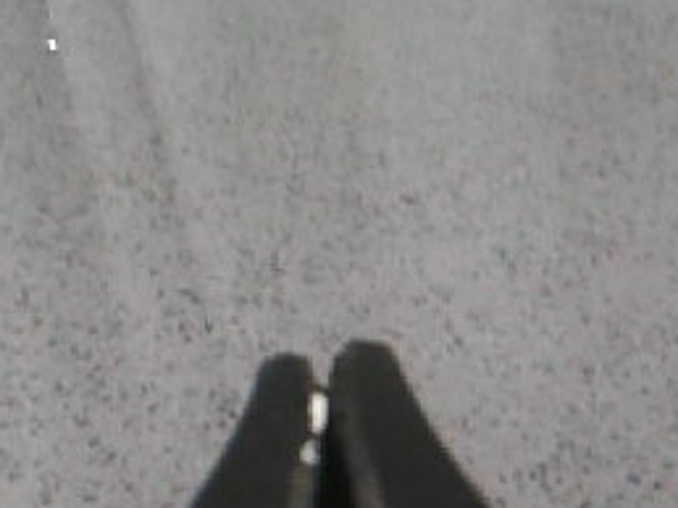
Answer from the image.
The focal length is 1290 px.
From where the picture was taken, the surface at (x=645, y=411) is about 274mm away.
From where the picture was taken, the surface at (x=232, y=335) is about 310mm away.
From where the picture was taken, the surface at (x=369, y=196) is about 365mm away.
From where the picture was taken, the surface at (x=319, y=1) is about 515mm away.
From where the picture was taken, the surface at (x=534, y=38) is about 464mm away.
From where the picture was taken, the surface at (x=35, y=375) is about 301mm away.
